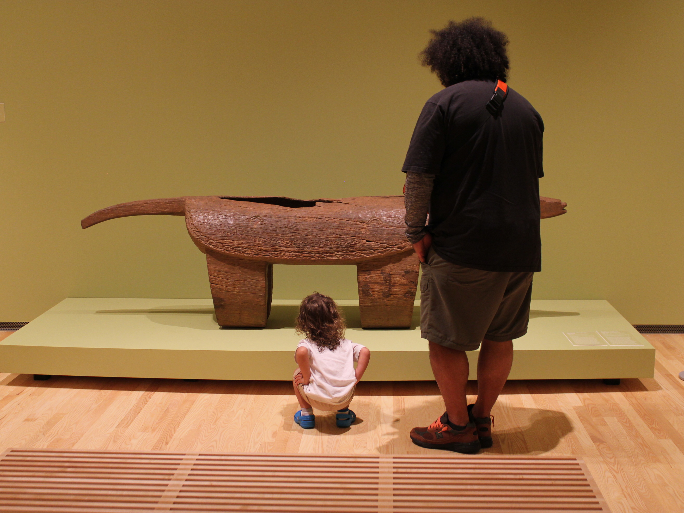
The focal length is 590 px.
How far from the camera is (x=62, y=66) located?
3.68 meters

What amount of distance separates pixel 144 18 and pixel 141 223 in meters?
1.28

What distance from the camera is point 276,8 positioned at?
11.8ft

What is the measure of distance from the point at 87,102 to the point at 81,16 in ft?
1.68

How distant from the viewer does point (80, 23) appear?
363cm

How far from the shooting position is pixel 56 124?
12.3 ft

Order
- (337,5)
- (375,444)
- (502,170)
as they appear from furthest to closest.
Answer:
(337,5)
(375,444)
(502,170)

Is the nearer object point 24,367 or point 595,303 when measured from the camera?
point 24,367

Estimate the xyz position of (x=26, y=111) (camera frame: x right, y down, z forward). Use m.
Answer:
(-2.01, -0.92, 3.73)

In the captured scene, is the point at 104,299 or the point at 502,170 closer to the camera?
the point at 502,170

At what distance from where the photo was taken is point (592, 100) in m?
3.63

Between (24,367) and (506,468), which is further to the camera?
(24,367)

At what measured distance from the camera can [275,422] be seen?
8.57 feet

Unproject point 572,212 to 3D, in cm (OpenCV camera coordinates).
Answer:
(148, -28, 377)

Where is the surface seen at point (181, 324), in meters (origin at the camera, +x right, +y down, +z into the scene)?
(-0.90, 0.38, 3.28)

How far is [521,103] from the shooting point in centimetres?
204

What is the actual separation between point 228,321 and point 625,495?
202 centimetres

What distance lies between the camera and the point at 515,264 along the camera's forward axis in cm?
203

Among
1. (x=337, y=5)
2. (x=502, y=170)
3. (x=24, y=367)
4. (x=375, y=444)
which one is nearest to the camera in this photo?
(x=502, y=170)

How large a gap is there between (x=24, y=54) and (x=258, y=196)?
179 centimetres

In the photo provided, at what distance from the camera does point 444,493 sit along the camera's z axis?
1849mm

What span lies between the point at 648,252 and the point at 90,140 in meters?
3.67

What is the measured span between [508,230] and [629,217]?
2.17 m
